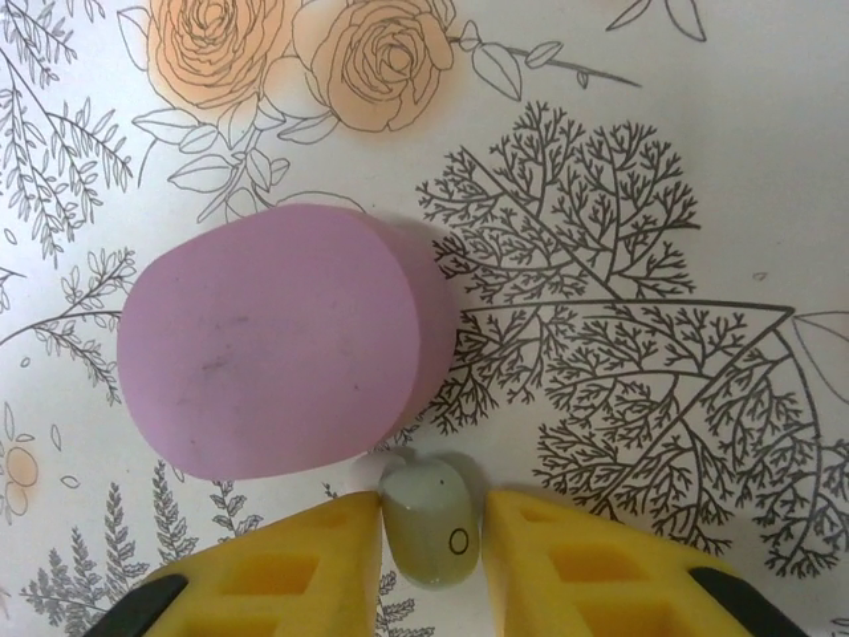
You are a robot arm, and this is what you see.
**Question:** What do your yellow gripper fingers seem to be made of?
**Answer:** They seem to be made of plastic.

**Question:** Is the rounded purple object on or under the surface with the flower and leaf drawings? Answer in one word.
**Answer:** On

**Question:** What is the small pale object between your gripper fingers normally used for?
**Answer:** It looks like an earbud, which is normally used for listening to audio.

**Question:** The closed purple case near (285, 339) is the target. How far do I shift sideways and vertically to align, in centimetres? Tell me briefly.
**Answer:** Approximately 2.2 cm to the left and 3.6 cm up.

